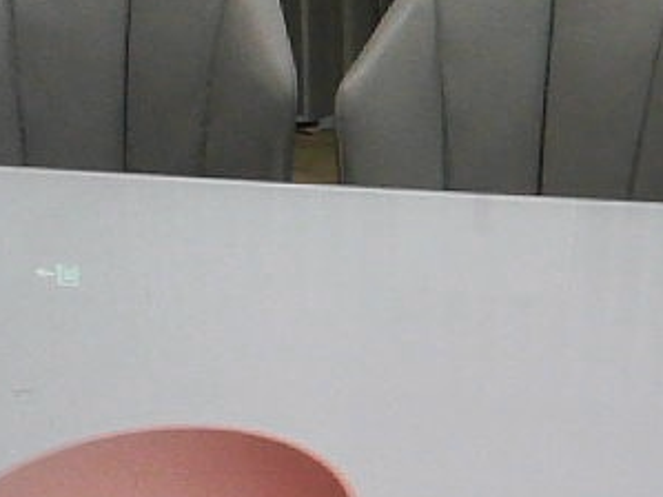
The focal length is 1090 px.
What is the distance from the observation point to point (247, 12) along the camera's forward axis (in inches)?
52.35

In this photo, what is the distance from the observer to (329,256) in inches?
30.26

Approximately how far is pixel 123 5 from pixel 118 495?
1.083 metres

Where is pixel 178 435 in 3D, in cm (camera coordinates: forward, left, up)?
(42.3, 5.8, -7.2)

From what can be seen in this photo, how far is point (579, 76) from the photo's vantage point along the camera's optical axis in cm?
127.3

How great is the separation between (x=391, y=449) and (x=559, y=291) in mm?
229

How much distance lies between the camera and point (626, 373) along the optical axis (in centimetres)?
58.5

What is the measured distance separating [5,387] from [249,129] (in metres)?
0.749

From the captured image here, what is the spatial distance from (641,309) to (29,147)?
94.4cm

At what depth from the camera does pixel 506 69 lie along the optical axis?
1293mm

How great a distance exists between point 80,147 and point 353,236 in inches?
27.71

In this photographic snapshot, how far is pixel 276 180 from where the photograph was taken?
1.295 metres

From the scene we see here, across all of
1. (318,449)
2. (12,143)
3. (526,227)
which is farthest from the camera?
(12,143)

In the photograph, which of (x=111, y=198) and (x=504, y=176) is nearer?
(x=111, y=198)

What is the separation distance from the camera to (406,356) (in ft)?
2.012

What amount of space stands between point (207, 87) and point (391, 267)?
0.676m

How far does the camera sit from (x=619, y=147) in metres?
1.252

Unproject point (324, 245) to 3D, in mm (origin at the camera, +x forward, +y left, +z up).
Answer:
(788, 5, 2)

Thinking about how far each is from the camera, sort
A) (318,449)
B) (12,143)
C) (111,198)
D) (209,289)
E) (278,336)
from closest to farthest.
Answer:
(318,449), (278,336), (209,289), (111,198), (12,143)

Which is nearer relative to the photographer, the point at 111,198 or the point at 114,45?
the point at 111,198

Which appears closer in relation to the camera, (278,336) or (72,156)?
(278,336)

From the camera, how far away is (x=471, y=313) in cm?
66.9

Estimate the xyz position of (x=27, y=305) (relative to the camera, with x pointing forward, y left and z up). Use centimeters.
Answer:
(69.4, 18.3, -3.5)
